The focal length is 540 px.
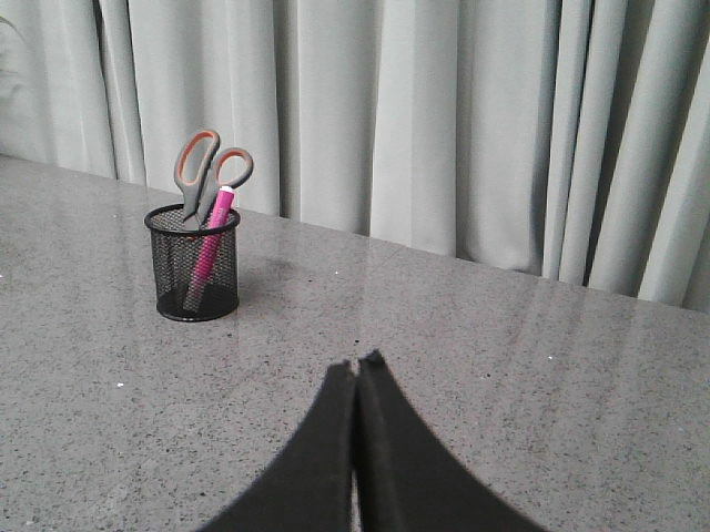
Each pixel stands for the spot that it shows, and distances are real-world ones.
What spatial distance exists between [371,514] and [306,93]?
73.5 cm

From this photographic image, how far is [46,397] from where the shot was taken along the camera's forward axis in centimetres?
42.1

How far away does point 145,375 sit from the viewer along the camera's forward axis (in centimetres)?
45.4

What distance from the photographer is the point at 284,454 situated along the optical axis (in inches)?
3.07

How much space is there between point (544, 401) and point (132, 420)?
323 millimetres

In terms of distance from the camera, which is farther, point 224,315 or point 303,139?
point 303,139

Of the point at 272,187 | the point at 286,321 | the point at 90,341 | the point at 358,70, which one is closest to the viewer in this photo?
the point at 90,341

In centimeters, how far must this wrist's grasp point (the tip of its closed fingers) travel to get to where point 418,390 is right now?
35.2

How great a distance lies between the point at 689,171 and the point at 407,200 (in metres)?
0.327

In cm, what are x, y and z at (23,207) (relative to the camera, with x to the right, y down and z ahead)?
(-49.7, -6.9, 81.3)

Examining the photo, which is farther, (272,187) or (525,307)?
(272,187)

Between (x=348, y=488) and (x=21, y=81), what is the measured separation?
118.5cm

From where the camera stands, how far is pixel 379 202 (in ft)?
2.532

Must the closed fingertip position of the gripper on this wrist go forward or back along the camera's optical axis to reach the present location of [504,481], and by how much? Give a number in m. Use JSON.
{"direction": "forward", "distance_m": 0.251}

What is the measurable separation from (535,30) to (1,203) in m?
0.785

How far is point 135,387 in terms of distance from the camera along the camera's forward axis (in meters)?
0.439

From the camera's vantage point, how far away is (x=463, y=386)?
0.466 metres

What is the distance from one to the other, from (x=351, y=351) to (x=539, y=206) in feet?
1.126

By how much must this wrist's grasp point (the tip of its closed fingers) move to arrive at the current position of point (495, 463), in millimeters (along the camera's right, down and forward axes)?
(95, 115, 266)

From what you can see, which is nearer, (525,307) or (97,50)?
(525,307)

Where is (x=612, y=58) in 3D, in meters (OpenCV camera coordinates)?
(0.275, -0.213, 0.594)

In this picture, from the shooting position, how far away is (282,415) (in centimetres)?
41.6

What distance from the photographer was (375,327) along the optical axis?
551 mm

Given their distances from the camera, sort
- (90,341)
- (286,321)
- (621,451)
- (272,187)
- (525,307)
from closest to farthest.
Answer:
(621,451), (90,341), (286,321), (525,307), (272,187)

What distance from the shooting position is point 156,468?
1.186 ft

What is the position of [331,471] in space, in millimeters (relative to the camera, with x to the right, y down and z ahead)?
(-4, 29, 73)

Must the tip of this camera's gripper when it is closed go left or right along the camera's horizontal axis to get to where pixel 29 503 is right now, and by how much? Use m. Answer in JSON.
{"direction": "left", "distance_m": 0.199}
